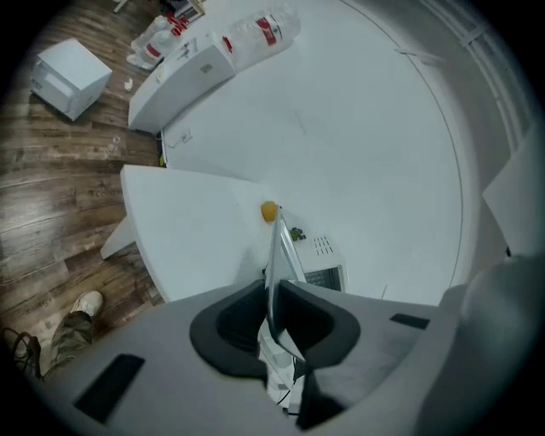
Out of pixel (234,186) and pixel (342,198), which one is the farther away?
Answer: pixel (342,198)
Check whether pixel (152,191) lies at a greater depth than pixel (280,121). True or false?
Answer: false
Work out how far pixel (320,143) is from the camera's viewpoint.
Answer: 582 mm
